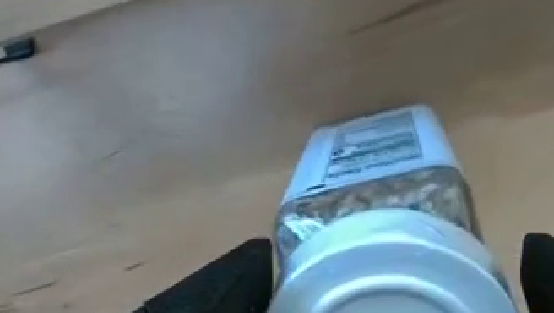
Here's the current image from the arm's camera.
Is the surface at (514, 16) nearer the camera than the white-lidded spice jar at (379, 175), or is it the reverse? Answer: the white-lidded spice jar at (379, 175)
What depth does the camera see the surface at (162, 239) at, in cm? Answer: 21.4 centimetres
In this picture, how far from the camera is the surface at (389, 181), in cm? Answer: 11.5 centimetres
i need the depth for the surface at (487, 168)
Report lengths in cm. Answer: 18.2 centimetres
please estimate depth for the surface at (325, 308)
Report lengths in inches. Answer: 3.5 inches
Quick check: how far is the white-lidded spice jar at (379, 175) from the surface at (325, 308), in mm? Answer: 40 millimetres
